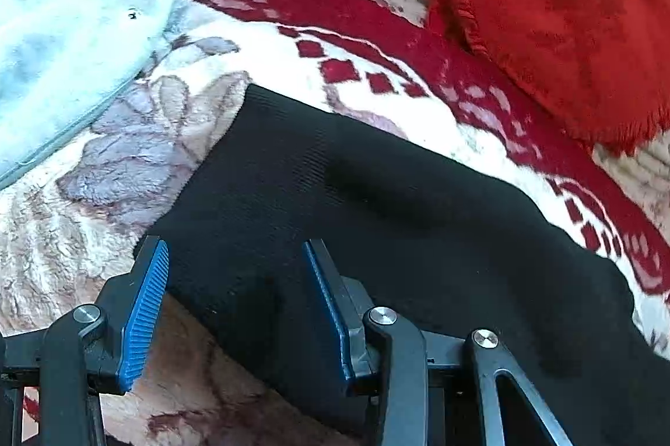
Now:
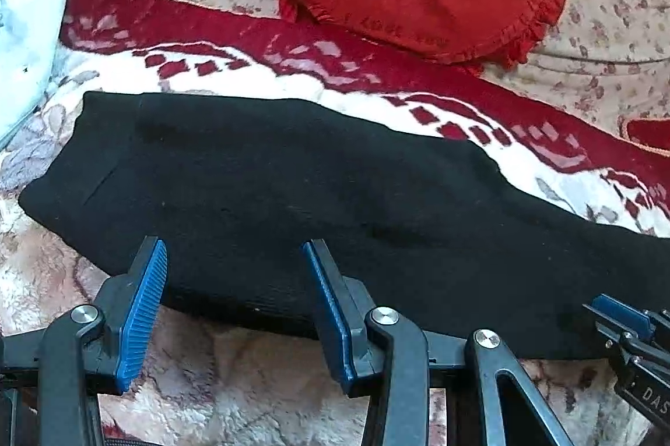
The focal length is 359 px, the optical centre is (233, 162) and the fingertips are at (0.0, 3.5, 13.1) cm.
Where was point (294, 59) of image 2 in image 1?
[475, 104]
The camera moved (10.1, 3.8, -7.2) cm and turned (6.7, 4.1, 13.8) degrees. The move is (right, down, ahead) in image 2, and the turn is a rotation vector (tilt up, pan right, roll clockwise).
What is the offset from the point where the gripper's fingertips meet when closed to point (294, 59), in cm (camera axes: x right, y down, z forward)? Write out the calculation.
Same point in image 1: (475, 104)
Lens distortion: too large to triangulate
Depth by eye ≈ 32.1 cm
Right of the camera ≈ 5.7 cm
Down from the camera ≈ -9.7 cm
Offset = (right, down, depth) - fingertips = (5.7, -9.7, 32.1) - (0.0, 3.5, 13.1) = (5.7, -13.2, 19.0) cm
Is that point where the fingertips would close? no
